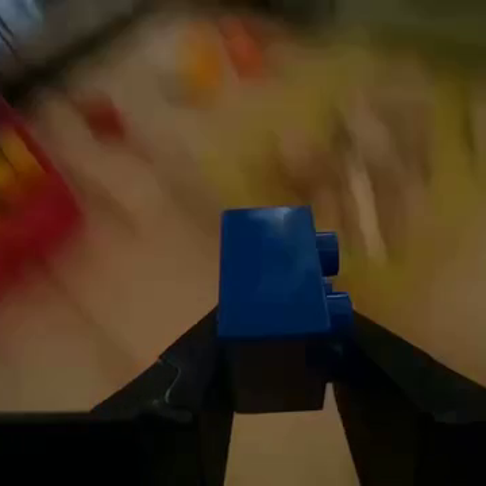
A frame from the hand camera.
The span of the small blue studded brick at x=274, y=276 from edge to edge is 25 mm.
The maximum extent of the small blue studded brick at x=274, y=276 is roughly 44 mm.
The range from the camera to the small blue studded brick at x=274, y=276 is 85 mm.
